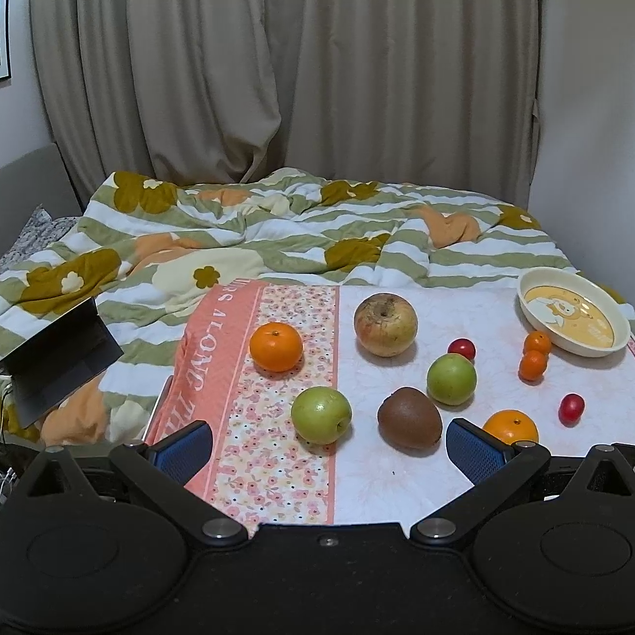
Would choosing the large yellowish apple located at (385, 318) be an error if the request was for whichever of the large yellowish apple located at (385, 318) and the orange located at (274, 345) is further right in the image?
no
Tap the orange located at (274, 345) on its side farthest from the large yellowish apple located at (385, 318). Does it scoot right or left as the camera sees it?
right
